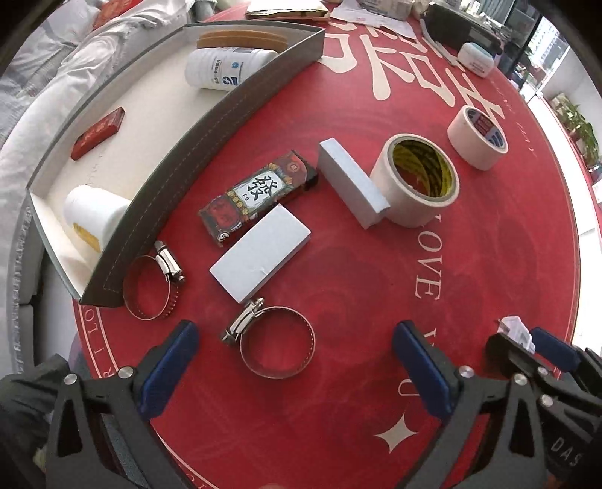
line length the white box at pixel <260, 254> to the grey tray at pixel <188, 151> - 7cm.
line length the hose clamp at pixel <277, 340> to the spot at <172, 173> - 11cm.
line length the spot at <386, 375> to the spot at <166, 248> - 14cm.
line length the spot at <377, 300> to the spot at <158, 120> - 21cm.
